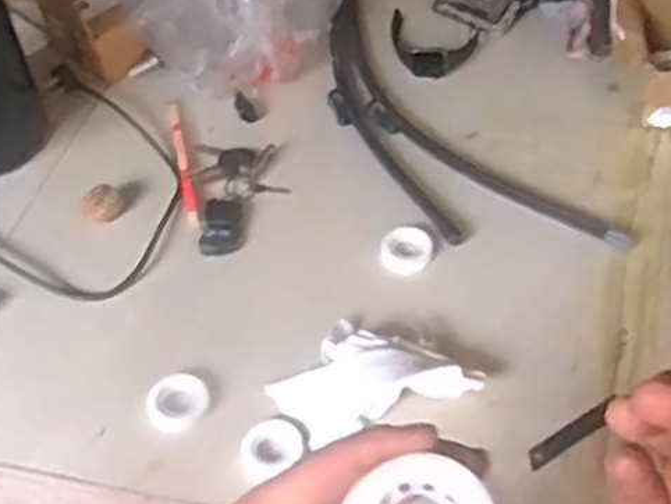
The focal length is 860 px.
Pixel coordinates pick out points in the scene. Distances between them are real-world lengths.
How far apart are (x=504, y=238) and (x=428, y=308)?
4.15 inches

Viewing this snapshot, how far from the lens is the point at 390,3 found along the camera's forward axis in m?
1.028

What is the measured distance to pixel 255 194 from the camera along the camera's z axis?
34.02 inches

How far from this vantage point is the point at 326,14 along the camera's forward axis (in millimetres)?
967

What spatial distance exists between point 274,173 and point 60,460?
340 millimetres

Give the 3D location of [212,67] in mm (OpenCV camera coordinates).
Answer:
(-128, -193, 915)

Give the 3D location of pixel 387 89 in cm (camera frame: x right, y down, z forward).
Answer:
(5.9, -17.9, 94.8)

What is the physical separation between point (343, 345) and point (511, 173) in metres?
0.286

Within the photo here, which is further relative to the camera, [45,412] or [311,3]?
[311,3]

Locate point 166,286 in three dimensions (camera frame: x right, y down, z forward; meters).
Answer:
(-0.152, 0.031, 0.799)

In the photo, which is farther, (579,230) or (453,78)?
(453,78)

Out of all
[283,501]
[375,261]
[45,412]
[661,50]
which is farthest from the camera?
[661,50]

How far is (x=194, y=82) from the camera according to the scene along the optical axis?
0.912 meters

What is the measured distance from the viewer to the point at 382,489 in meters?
0.262

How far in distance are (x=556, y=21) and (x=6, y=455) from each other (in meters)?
0.720

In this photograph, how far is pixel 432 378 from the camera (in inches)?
26.90

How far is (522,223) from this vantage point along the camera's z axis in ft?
2.675

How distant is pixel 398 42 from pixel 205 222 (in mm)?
328

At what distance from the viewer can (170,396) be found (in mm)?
724

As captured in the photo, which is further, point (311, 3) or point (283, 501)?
point (311, 3)

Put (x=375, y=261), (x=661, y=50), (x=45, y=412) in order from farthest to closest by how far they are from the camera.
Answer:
1. (x=661, y=50)
2. (x=375, y=261)
3. (x=45, y=412)

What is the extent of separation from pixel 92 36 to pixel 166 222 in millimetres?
237

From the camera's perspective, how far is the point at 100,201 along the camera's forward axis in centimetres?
85.2
